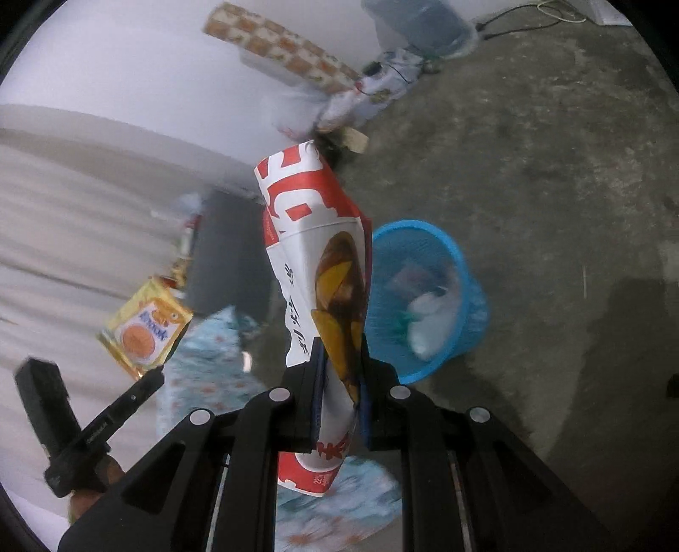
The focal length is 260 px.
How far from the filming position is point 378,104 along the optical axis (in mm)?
840

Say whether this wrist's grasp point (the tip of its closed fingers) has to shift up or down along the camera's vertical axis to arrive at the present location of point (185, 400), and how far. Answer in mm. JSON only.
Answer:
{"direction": "down", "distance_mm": 165}

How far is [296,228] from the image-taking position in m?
0.09

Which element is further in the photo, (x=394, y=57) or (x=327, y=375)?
(x=394, y=57)

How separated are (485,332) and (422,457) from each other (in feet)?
1.58

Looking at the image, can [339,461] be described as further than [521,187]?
No

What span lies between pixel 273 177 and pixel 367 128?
100.1cm

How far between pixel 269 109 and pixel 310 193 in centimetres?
133.2

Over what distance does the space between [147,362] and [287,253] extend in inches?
8.65

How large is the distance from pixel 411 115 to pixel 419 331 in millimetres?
702

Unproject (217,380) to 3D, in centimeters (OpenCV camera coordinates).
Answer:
(-23.6, 19.8, 45.5)

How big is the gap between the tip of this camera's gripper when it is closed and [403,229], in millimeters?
313

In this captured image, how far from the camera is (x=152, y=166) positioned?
1.10 meters

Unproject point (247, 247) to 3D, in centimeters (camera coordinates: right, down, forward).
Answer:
(-40.8, -15.2, 115.6)

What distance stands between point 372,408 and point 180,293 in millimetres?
1202

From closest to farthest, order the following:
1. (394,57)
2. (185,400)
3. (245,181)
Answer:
(185,400)
(394,57)
(245,181)

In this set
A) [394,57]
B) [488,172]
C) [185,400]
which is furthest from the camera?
[394,57]

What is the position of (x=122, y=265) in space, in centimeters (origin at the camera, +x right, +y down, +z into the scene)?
(-111.6, -8.0, 102.9)

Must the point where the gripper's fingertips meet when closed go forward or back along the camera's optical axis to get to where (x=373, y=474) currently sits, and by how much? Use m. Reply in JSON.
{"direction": "forward", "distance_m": 0.108}

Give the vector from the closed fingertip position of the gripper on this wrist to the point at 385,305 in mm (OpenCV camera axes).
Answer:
(98, 13, 394)

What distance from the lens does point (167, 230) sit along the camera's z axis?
120.3 centimetres

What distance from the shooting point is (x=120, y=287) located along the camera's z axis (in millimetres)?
1007

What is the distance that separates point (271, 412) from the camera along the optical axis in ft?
0.23

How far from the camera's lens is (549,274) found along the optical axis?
0.36 meters

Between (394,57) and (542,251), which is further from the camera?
(394,57)

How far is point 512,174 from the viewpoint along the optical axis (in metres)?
0.44

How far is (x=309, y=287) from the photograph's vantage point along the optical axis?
0.09 m
